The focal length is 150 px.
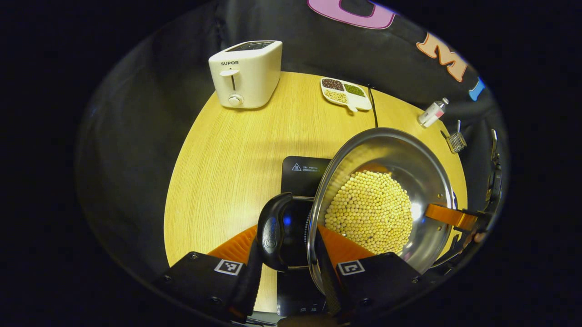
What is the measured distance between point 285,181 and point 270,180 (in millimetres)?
56

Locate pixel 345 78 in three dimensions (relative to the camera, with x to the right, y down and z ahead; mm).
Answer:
(203, -374, 425)

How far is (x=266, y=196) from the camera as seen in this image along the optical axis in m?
0.23

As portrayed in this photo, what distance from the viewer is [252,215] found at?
0.716ft

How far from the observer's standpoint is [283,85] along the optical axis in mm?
368

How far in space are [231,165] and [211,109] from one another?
191 millimetres

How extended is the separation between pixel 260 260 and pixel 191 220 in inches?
7.46

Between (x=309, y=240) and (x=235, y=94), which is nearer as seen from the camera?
(x=309, y=240)

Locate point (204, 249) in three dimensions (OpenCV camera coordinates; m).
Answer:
(-0.149, 0.164, 0.178)

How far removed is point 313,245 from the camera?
97mm

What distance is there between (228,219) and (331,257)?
188mm

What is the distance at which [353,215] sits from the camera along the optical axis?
0.577 ft

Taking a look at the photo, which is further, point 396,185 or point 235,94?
point 235,94

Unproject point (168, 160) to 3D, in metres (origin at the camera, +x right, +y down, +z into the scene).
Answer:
(-0.271, -0.014, 0.236)

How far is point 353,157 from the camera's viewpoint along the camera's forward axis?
0.17 m

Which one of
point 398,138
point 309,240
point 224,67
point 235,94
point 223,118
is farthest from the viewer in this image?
point 223,118

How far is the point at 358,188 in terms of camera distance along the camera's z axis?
193 millimetres

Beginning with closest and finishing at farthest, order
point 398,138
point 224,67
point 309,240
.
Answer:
point 309,240, point 398,138, point 224,67

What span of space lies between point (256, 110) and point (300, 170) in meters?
0.21

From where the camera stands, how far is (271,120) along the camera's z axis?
303 millimetres

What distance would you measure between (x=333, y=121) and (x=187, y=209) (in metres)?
0.38

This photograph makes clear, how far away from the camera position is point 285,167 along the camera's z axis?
20.7 cm

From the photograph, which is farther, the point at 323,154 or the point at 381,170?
the point at 323,154
